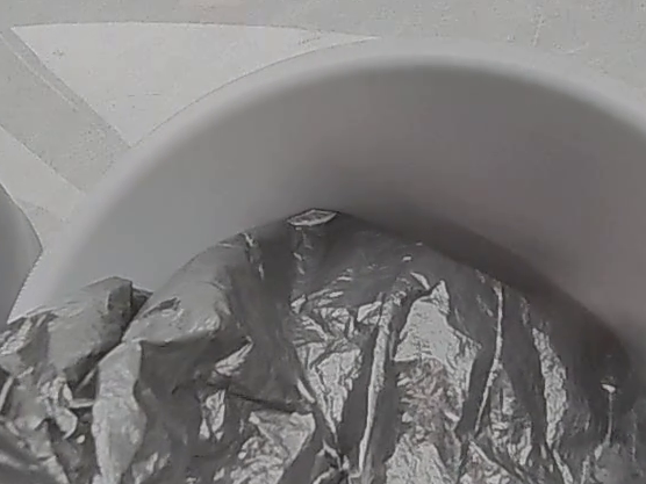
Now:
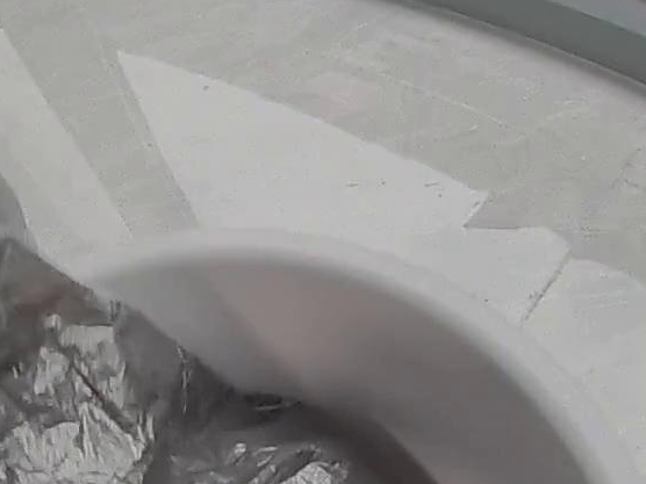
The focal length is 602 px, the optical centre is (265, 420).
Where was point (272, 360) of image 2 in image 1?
[346, 185]
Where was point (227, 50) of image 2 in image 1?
out of view
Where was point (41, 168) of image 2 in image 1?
out of view
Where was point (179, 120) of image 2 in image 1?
[107, 42]
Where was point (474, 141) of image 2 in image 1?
out of view
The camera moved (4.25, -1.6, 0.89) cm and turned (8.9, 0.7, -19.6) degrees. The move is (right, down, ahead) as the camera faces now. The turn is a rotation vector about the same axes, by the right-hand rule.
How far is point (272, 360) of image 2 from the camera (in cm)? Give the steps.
Match in image 1: (346, 185)
Lens distortion: too large to triangulate
Estimated depth ≈ 19.6 cm
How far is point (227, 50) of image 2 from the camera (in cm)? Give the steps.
Match in image 1: out of view, so can't triangulate
Estimated depth ≈ 56.5 cm
